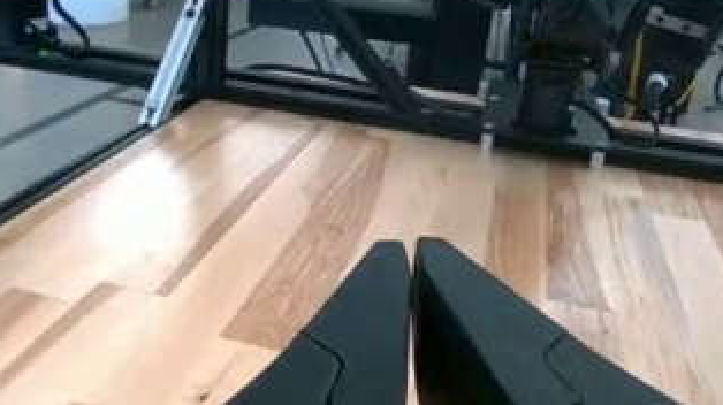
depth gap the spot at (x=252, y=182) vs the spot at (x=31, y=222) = 9.8 cm
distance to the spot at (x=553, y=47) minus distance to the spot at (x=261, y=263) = 23.9 cm
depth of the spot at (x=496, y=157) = 73.4 cm
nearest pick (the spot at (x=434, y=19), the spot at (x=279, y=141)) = The spot at (x=279, y=141)
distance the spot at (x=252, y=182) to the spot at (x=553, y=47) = 32.9 cm
